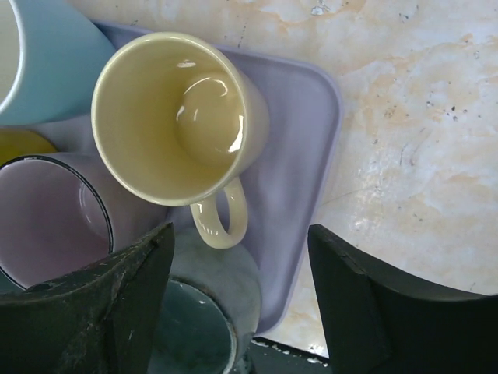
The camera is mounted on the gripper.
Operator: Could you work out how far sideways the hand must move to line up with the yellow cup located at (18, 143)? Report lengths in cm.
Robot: left: 17.5 cm
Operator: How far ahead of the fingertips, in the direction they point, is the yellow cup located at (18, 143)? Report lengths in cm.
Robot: ~9.8 cm
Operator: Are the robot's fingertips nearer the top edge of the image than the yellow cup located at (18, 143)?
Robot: no
